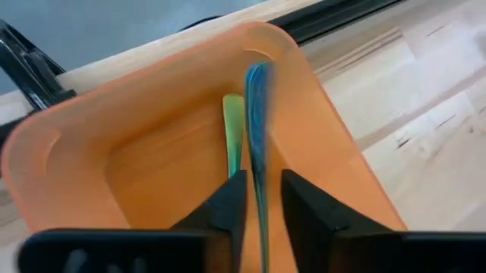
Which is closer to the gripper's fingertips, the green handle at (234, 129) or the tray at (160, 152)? The green handle
